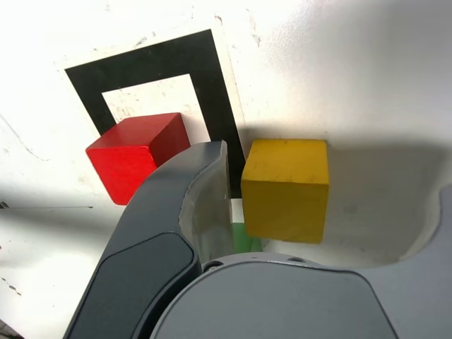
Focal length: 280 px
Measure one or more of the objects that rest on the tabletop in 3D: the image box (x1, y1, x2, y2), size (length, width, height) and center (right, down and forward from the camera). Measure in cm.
- yellow cube: [242, 139, 329, 243]; [3.8, 3.4, 4.5]; [3.2, 0.8, 14.7] cm

